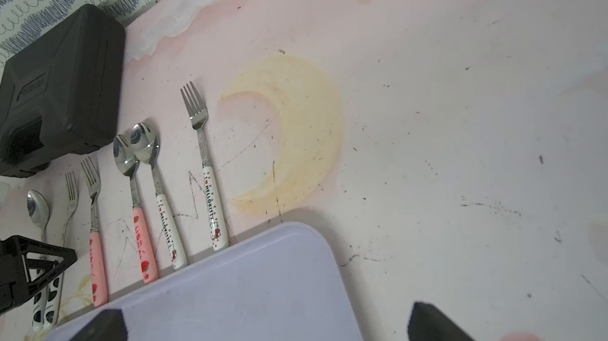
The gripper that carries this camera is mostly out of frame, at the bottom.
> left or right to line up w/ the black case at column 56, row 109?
left
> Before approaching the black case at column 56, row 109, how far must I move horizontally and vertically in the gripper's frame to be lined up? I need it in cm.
26.3 left / 4.6 down
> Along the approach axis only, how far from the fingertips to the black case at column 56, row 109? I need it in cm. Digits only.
30.5
